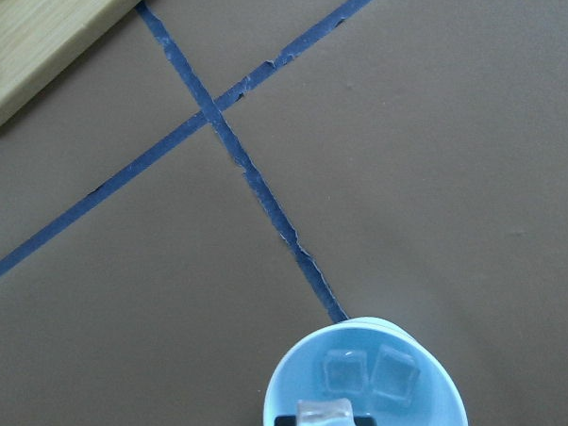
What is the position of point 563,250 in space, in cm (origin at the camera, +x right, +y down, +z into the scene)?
(14.6, 2.0, 22.7)

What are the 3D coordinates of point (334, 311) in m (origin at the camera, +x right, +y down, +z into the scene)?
(0.029, 0.057, 0.253)

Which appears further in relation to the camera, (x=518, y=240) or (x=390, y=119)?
(x=390, y=119)

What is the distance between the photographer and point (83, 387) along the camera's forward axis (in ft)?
0.95

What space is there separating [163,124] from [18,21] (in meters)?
0.13

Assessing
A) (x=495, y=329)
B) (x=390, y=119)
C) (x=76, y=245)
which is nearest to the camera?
(x=495, y=329)

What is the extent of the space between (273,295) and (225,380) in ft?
0.20

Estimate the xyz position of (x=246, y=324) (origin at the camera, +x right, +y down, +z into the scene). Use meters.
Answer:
(-0.023, 0.068, 0.265)

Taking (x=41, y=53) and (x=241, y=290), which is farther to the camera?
(x=41, y=53)

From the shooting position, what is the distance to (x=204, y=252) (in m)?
0.28

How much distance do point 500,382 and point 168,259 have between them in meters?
0.20

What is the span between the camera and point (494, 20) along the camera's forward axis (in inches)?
9.56

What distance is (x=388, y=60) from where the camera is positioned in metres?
0.26

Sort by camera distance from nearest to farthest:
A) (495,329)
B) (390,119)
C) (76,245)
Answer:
(495,329) < (390,119) < (76,245)

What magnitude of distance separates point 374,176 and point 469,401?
13.2cm

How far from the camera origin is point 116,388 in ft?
0.93

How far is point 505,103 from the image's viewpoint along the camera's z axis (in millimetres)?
239

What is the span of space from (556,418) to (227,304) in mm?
187

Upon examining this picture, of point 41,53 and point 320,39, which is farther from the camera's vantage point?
point 41,53

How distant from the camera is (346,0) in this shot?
10.41 inches

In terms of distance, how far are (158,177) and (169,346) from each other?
10.8 cm

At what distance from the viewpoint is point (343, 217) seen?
0.839 feet

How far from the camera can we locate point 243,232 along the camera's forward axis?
27.0 centimetres
